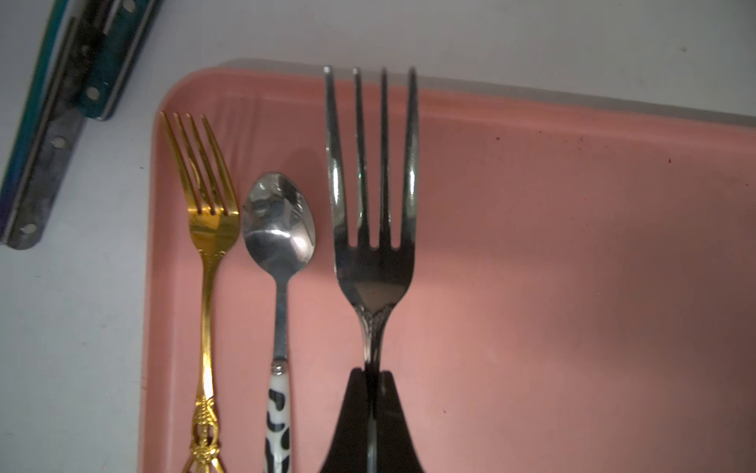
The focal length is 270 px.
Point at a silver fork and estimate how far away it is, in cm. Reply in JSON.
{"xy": [384, 286], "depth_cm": 9.2}
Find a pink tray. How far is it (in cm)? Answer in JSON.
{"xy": [571, 332], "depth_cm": 15.9}
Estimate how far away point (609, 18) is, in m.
0.153
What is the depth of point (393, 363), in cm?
15.5
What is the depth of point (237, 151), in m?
0.145
